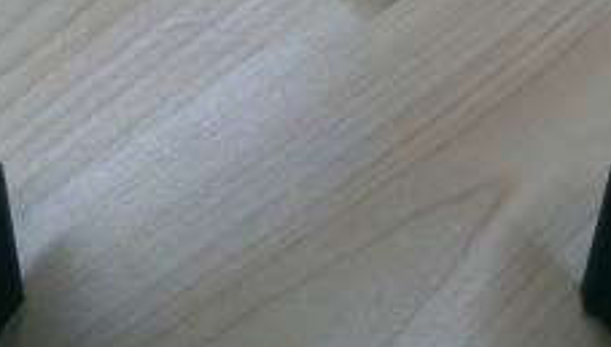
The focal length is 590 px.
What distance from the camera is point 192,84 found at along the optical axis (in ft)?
0.363

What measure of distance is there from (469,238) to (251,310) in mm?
39

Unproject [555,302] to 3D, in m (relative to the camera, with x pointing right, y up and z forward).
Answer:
(0.041, -0.021, 0.099)

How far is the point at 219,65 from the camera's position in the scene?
11.3 cm

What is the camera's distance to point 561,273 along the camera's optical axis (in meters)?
0.101

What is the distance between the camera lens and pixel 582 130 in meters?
0.114

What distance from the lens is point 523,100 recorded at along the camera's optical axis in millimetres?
115

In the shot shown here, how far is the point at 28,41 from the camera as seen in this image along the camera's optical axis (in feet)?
0.367

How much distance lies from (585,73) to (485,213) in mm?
38

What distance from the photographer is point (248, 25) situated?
0.118m

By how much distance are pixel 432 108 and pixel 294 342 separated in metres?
0.051

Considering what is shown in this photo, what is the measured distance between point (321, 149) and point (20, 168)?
54mm

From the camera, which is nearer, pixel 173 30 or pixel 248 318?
pixel 248 318

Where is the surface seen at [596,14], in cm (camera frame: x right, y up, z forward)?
(5.9, 3.3, 12.6)

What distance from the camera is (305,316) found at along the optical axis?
9.4cm

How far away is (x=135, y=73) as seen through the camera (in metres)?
0.111

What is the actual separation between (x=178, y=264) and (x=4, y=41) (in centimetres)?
5.9

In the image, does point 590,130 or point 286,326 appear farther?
point 590,130

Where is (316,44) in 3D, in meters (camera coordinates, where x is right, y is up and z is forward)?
(0.002, 0.026, 0.117)

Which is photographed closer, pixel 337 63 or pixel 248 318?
pixel 248 318

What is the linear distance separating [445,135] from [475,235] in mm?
20
